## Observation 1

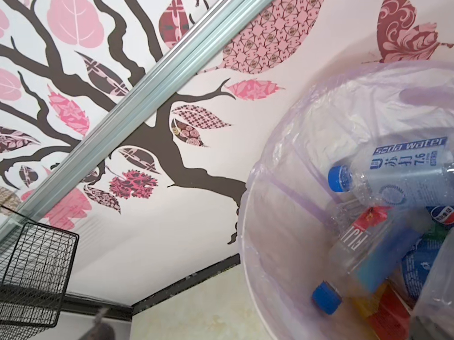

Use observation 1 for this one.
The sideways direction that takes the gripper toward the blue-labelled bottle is right.
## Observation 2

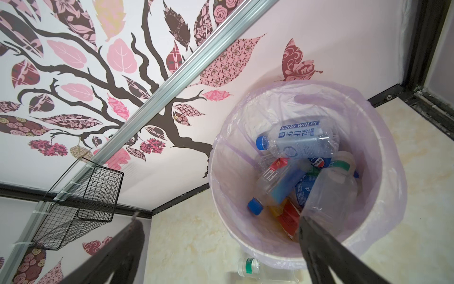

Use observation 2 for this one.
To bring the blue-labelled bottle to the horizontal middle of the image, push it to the left.
